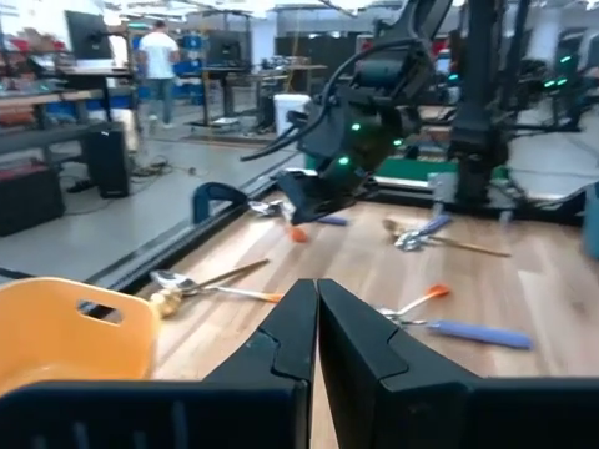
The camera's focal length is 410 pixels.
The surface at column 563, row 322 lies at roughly 41.9 cm from the camera.
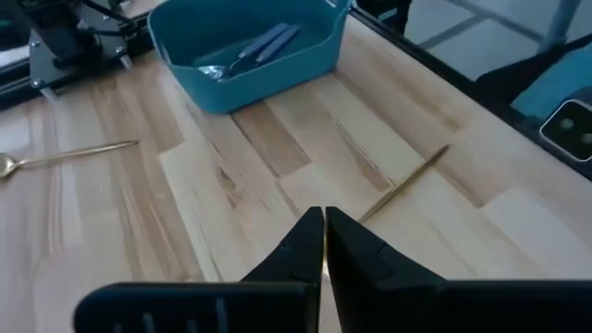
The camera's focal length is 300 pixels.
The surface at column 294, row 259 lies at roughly 6.5 cm from the camera.
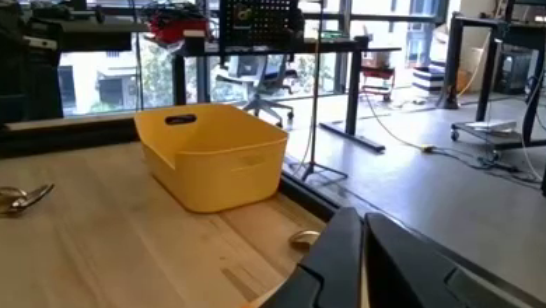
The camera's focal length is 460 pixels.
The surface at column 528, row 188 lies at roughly 265.7 cm from the camera.
